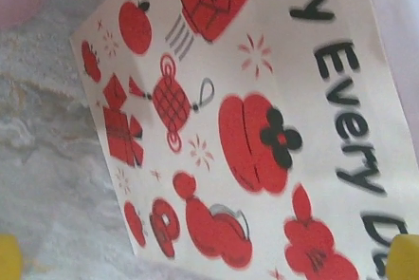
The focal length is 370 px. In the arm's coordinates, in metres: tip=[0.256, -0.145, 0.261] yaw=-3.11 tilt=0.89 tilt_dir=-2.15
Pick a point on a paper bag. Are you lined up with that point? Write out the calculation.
Paper bag: at (250, 105)
Where the gripper would land if lowered vertically: (20, 223)
Offset right in the picture ≈ 0.069 m
Offset up in the picture ≈ 0.062 m
Picture right, in the arm's axes = (cos(yaw), sin(yaw)) = (cos(-3.11), sin(-3.11)) = (-1.000, -0.032)
Picture up, in the arm's axes = (-sin(yaw), cos(yaw)) = (0.032, -1.000)
Move = offset right * picture right + offset up * picture up = 0.069 * (-1.000, -0.032) + 0.062 * (0.032, -1.000) = (-0.067, -0.064) m
Target = tip + move = (0.256, -0.145) + (-0.067, -0.064) = (0.189, -0.209) m
Distance to move = sqrt((-0.067)^2 + (-0.064)^2) = 0.093 m
Lined up (within 0.02 m)? 0.093 >= 0.02, so no
